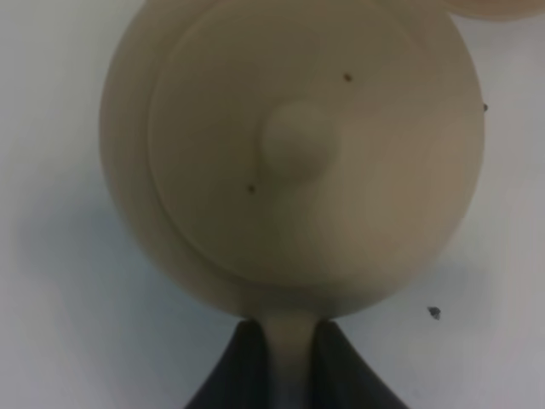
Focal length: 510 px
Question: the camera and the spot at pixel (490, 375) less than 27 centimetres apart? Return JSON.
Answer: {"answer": true}

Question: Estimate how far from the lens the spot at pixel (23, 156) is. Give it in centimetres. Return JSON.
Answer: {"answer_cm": 21.8}

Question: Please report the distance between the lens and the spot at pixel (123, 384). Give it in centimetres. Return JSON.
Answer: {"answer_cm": 21.5}

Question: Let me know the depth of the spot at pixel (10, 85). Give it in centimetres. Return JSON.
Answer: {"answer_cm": 21.1}

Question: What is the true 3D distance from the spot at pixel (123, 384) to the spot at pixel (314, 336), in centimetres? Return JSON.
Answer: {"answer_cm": 13.6}

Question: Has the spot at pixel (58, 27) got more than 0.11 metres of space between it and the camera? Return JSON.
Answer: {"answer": true}

